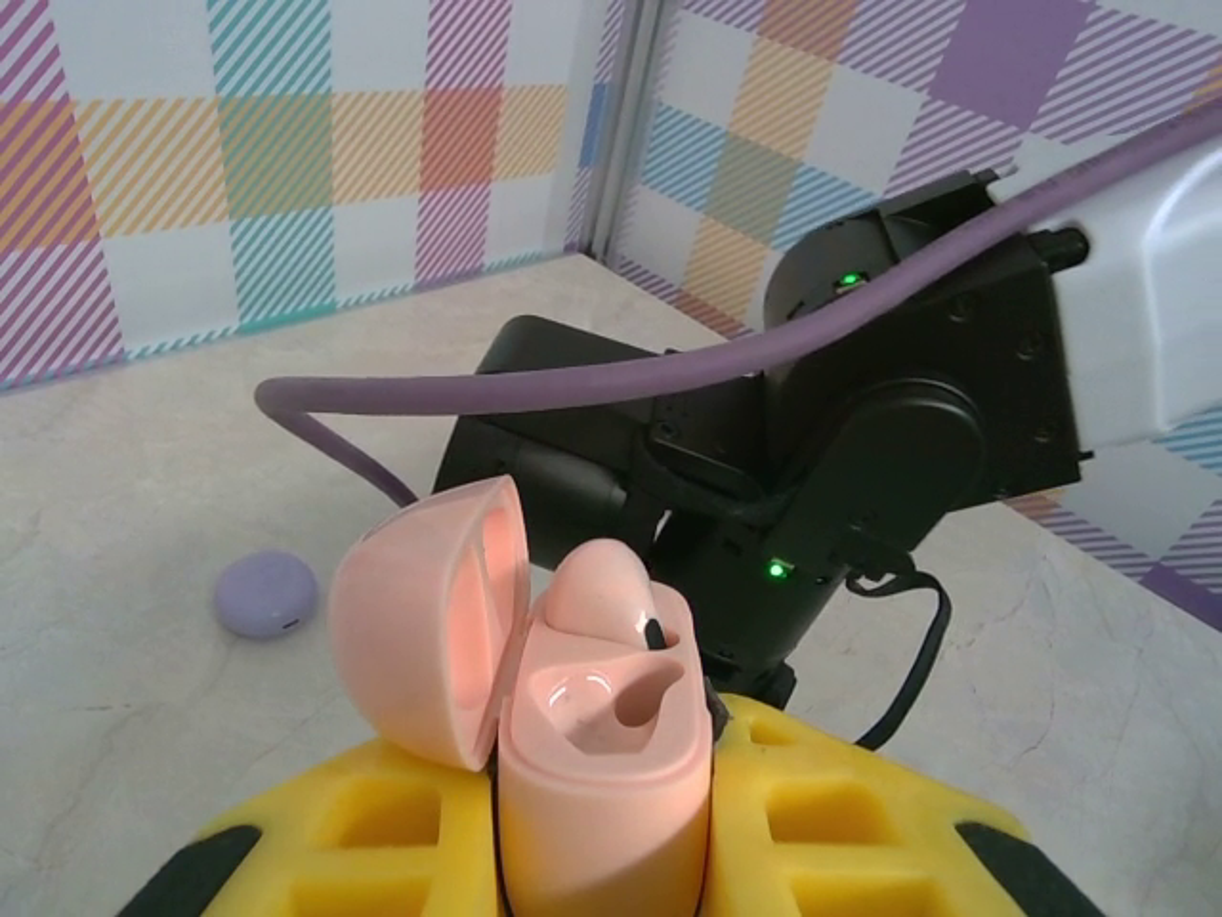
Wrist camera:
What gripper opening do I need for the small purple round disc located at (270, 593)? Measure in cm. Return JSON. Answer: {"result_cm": 4.9}
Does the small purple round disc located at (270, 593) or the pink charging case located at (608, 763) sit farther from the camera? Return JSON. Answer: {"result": "small purple round disc"}
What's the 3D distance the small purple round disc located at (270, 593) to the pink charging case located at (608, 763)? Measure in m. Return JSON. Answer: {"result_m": 0.364}
